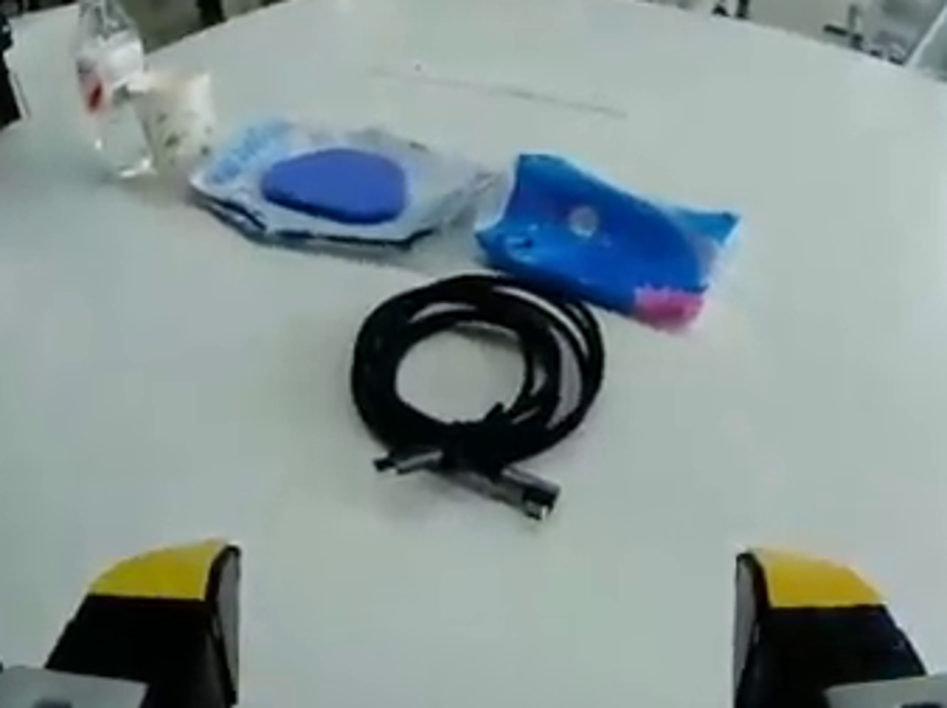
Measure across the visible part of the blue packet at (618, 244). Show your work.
True size ≈ 12.6 cm
Edges: (502, 206), (713, 276)
Size in the image = sqrt((713 - 502)^2 + (276 - 206)^2) = 222 px
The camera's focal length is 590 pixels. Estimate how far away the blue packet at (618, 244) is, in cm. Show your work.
Distance = focal length * true size / size in the image = 590 * 12.6 / 222 = 33.5 cm
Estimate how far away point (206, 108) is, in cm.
41.0
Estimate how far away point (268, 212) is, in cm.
36.0
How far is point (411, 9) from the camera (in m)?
0.866
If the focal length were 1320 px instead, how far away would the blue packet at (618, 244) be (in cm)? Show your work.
Distance = focal length * true size / size in the image = 1320 * 12.6 / 222 = 74.9 cm
